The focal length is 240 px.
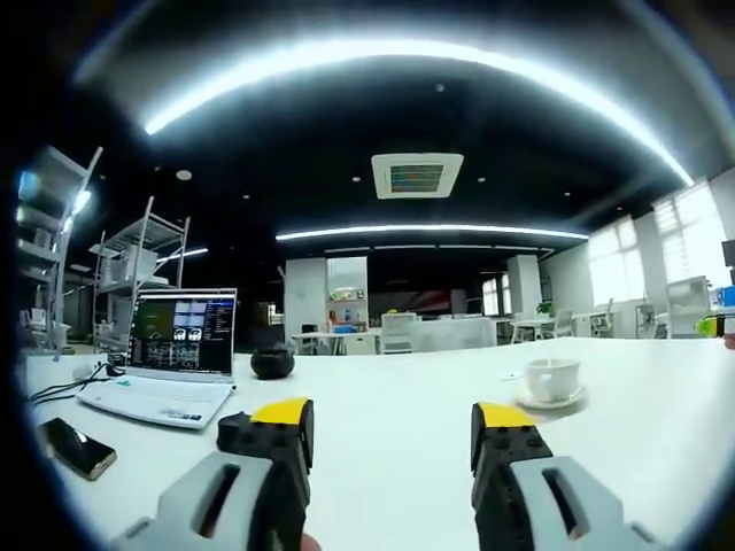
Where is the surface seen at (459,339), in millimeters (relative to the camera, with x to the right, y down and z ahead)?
(379, 232, 1206)

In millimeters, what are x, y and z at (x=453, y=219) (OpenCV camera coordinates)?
(1132, -1277, 3908)

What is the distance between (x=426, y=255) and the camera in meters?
5.567

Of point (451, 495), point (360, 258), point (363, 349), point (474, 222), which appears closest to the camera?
point (451, 495)

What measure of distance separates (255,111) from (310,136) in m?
0.620

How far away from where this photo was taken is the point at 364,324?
4.137m

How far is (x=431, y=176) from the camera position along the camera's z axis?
2.487 m

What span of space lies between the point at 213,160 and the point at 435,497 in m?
3.072

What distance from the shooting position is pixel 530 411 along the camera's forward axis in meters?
0.306

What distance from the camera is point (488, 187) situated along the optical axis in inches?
111.66

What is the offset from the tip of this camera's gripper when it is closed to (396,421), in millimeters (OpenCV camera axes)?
(18, 151, 222)

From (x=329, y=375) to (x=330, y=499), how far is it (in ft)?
1.850

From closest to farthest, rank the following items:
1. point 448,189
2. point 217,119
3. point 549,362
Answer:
point 549,362
point 217,119
point 448,189

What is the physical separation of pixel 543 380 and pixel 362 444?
0.278 metres

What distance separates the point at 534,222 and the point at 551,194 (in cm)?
104.7

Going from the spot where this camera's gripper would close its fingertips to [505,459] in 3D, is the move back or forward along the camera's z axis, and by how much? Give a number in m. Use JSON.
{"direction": "back", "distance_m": 0.066}

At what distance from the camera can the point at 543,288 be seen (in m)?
5.942

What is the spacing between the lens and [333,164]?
7.786 feet

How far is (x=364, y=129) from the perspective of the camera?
6.125 feet

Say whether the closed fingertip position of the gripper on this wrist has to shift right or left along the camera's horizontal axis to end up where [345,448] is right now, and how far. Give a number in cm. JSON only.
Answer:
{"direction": "left", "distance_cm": 5.0}

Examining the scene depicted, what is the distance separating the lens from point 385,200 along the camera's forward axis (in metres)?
3.223

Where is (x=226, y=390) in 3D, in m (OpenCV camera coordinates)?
(-0.340, 0.204, 0.404)

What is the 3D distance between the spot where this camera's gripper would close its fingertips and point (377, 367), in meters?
0.718

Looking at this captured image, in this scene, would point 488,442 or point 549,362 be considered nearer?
point 488,442

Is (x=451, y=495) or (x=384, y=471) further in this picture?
(x=384, y=471)

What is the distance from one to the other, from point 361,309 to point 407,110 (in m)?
3.230

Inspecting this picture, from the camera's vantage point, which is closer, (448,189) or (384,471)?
(384,471)
